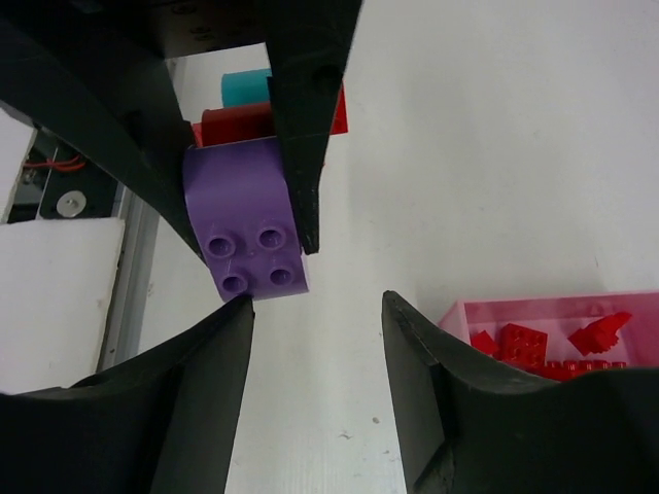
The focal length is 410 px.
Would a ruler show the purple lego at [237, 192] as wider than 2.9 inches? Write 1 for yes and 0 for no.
0

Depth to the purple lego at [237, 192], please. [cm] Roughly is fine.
12 centimetres

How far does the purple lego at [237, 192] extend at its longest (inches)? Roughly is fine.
2 inches

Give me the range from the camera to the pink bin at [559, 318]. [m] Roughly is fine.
0.35 metres

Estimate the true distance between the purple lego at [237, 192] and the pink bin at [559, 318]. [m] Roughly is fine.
0.33 metres

